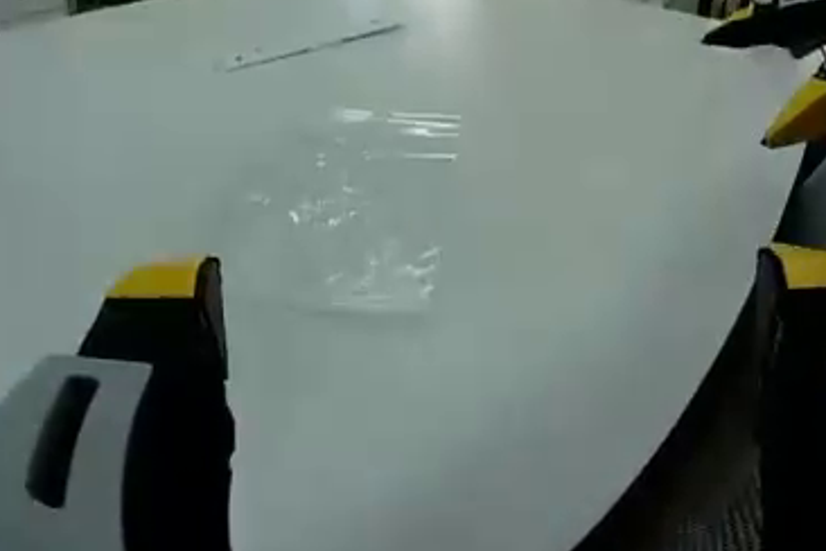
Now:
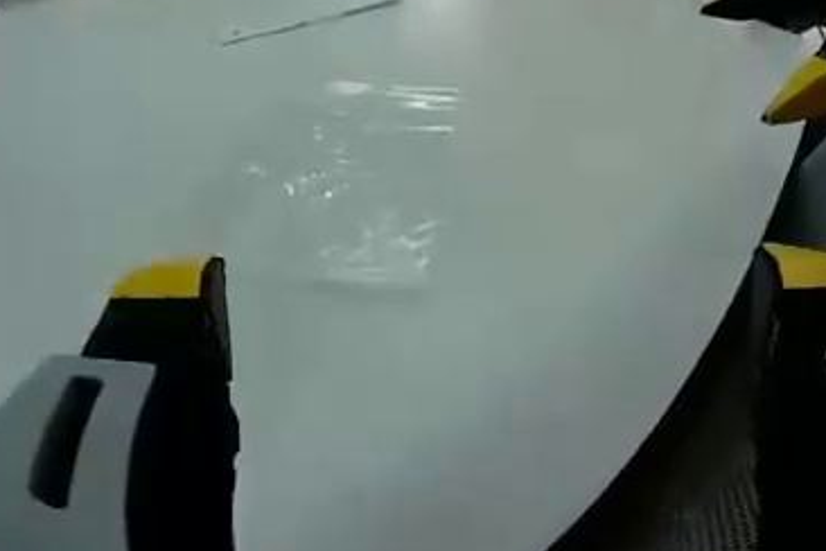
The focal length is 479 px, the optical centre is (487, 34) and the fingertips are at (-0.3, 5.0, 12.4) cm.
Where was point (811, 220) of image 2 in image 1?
[812, 242]
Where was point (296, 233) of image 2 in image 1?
[301, 261]
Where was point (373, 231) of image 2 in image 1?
[378, 259]
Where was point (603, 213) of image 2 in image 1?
[604, 240]
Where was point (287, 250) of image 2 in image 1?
[291, 277]
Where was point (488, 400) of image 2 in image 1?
[490, 422]
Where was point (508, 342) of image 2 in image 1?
[511, 366]
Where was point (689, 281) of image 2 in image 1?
[690, 306]
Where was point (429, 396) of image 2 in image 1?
[433, 418]
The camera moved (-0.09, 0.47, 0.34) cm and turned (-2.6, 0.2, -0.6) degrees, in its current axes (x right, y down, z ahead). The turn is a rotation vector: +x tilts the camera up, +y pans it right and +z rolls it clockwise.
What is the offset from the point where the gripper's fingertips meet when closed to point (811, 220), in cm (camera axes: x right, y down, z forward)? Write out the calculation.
Same point in image 1: (812, 242)
Lens distortion: too large to triangulate
Estimated depth: about 24.9 cm
Right of the camera: about 21.7 cm
Down from the camera: about 12.4 cm
From the fingertips = (right, down, depth) - fingertips = (21.7, 12.4, 24.9) - (-0.3, 5.0, 12.4) = (22.0, 7.4, 12.5) cm
Is that point where the fingertips would close? no
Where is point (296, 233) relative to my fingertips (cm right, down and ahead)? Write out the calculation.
Same point in image 1: (301, 261)
Lens distortion: too large to triangulate
Estimated depth: about 26.1 cm
Right of the camera: about -11.8 cm
Down from the camera: about 12.3 cm
From the fingertips = (right, down, depth) - fingertips = (-11.8, 12.3, 26.1) - (-0.3, 5.0, 12.4) = (-11.5, 7.3, 13.7) cm
Is that point where the fingertips would close? no
